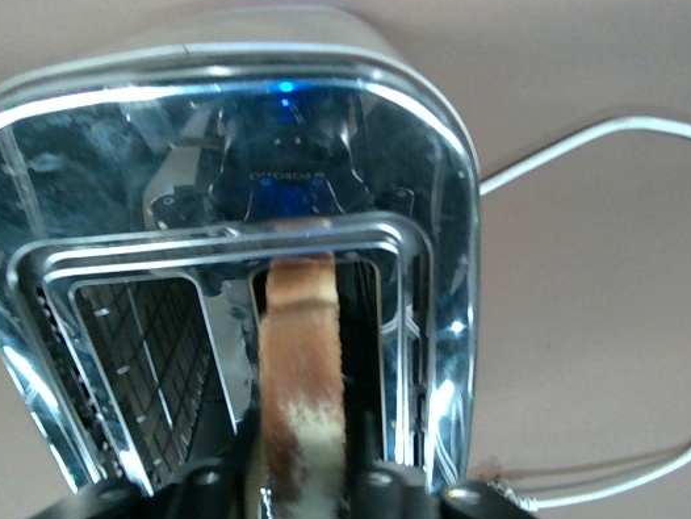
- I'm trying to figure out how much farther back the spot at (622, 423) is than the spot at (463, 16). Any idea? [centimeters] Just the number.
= 17.7
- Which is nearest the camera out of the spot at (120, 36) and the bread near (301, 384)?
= bread near (301, 384)
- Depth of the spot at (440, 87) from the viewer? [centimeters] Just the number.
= 29.9
